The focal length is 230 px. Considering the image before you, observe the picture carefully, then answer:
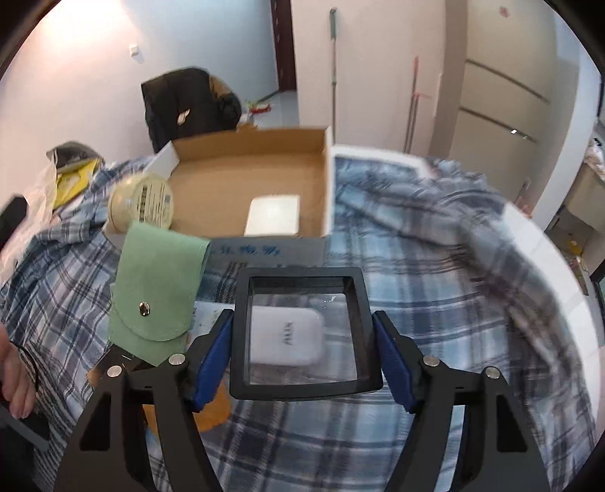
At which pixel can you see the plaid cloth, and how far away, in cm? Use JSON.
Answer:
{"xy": [435, 303], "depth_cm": 16.2}

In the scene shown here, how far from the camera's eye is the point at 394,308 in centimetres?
16.4

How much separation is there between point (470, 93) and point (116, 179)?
4.126ft

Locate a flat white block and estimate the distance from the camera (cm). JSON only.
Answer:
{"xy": [273, 214], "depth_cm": 20.3}

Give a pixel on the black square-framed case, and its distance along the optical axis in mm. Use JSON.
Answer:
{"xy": [304, 337], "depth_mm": 139}

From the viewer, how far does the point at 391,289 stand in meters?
0.175

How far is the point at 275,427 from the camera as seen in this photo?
11.4cm

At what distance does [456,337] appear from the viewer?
141mm

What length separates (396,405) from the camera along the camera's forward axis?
11.8 centimetres

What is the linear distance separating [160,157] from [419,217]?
33.6cm

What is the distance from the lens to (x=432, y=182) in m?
0.244

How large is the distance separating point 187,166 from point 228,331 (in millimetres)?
297

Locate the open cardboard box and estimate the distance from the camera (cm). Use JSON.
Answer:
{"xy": [250, 189], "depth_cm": 25.8}

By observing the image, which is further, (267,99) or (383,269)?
(267,99)

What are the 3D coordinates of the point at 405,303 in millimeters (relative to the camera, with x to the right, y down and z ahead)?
(81, 40, 166)

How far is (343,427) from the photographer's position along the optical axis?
11.3 cm

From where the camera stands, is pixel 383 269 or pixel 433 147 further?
pixel 433 147

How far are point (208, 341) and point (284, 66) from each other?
4499mm

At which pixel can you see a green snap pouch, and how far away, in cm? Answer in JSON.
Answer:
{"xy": [157, 291], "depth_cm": 13.2}

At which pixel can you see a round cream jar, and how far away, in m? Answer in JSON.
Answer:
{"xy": [142, 206], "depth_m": 0.180}

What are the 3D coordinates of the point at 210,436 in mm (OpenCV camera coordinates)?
(-60, 121, 108)

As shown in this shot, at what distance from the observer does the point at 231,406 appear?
12.3 cm

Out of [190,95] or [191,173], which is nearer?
[191,173]
